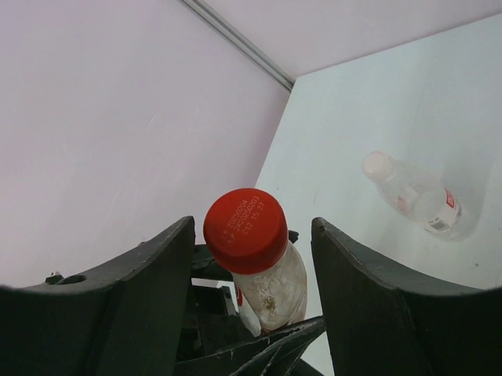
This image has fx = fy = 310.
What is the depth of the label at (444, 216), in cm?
42.1
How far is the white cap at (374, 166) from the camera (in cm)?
32.9
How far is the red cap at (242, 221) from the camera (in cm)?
15.1
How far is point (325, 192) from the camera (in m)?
0.689
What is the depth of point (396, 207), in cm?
38.2
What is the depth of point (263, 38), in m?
0.867
